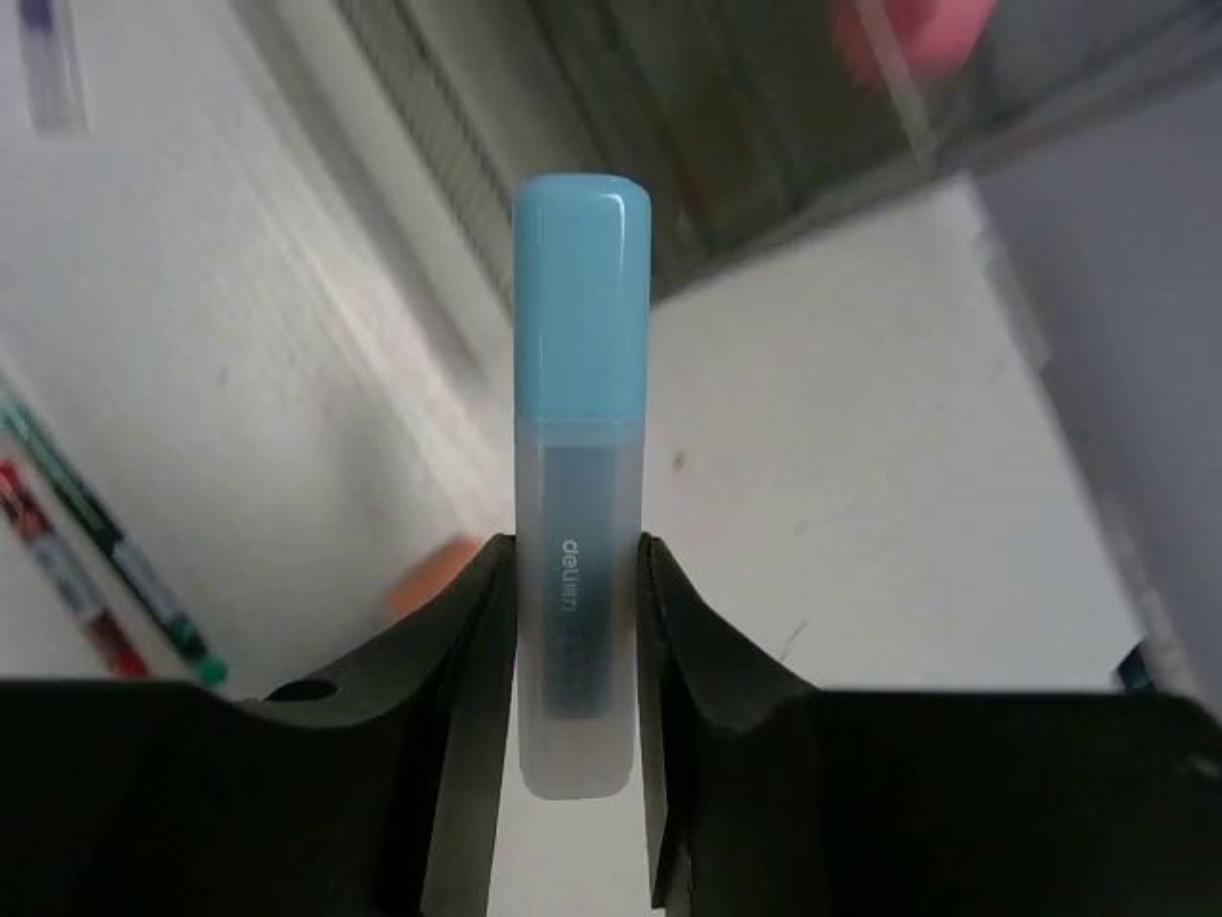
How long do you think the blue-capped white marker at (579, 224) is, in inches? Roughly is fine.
Approximately 4 in.

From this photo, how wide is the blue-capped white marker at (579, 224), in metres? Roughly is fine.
About 0.02 m.

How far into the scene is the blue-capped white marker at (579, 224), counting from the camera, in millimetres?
Roughly 121 mm.

